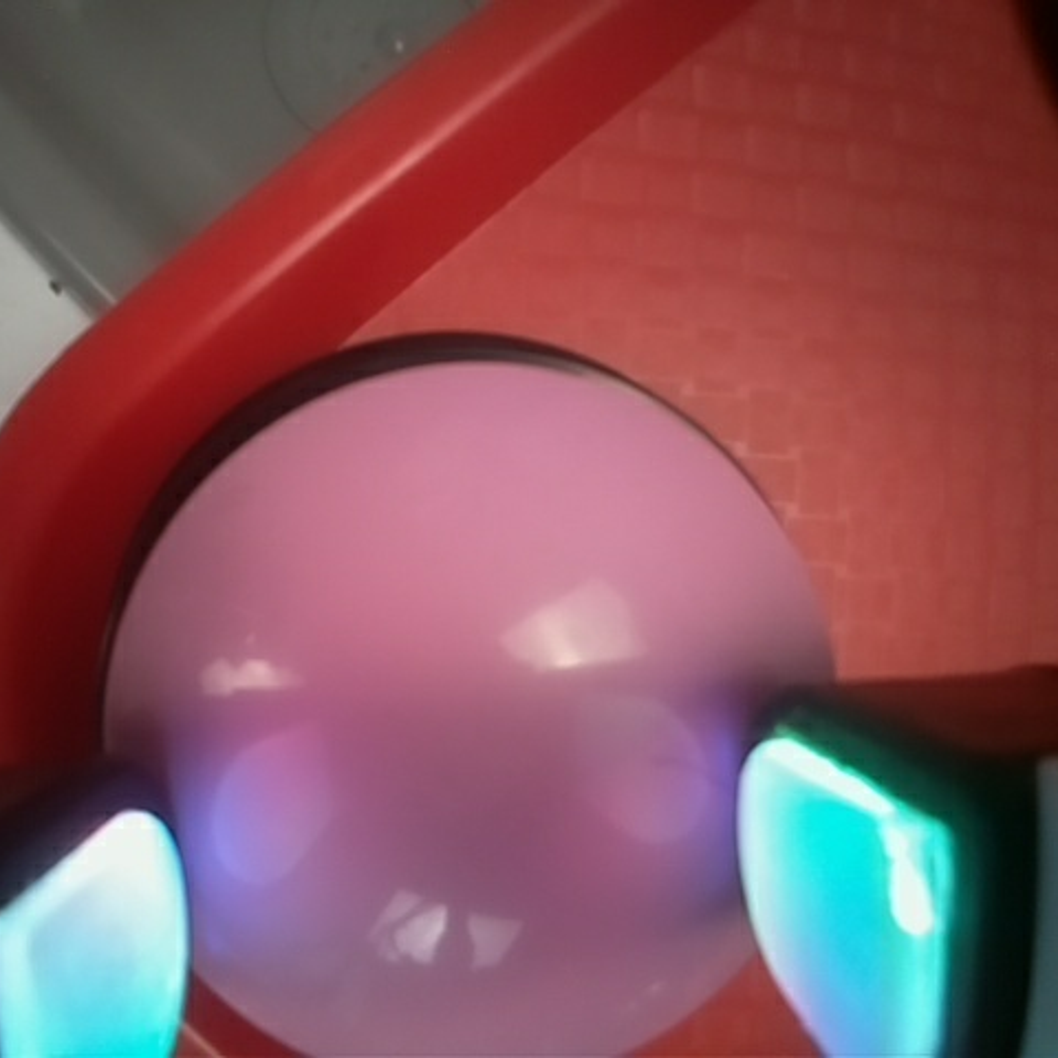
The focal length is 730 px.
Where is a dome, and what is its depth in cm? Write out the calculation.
Pixel: (474, 664)
Endpoints: (119, 615), (735, 787)
Apparent size = √((735 - 119)² + (787 - 615)²) = 640 px
Real size ≈ 5.9 cm
Depth = focal length · real size / apparent size = 730 · 5.9 / 640 = 6.7 cm
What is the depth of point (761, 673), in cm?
6.7
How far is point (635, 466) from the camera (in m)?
0.067
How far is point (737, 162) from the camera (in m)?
0.103
